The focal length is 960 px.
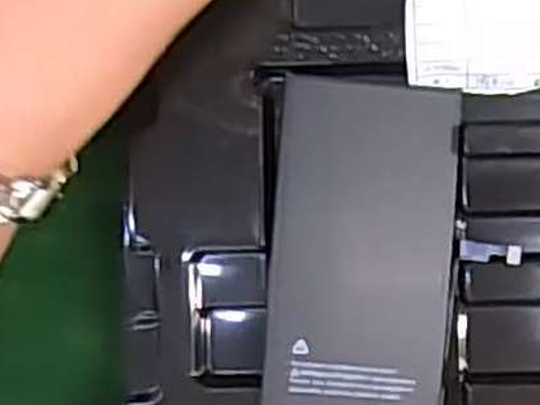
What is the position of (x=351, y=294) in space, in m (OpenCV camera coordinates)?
(0.023, 0.025, 0.264)

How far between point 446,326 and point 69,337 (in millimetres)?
122

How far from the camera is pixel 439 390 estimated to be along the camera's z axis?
26.2cm

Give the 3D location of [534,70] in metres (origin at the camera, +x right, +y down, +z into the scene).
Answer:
(0.072, -0.036, 0.260)

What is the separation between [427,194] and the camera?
265 millimetres

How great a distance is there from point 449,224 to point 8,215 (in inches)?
4.55

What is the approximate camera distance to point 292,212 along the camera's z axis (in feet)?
0.865

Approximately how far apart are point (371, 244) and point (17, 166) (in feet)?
0.311

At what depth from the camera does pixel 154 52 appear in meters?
0.241

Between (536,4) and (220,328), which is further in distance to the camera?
(220,328)

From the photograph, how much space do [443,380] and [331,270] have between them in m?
0.044

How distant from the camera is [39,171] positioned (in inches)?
9.37

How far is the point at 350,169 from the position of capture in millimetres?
265

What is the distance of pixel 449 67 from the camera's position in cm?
26.4

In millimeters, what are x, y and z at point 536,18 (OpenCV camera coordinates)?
(72, -50, 258)

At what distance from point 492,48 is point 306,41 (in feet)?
0.168

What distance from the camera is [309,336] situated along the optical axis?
26.2 centimetres

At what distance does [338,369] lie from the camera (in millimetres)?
262

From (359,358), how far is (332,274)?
0.080 feet
